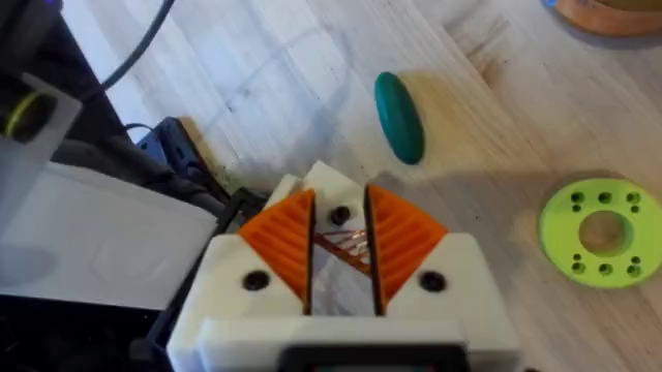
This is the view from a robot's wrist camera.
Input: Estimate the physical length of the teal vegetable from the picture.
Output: ~3.5 in
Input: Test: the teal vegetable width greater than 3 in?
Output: no
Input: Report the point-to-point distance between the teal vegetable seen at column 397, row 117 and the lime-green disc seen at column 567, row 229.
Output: ~6.6 in
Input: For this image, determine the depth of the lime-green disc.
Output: ~12.2 in
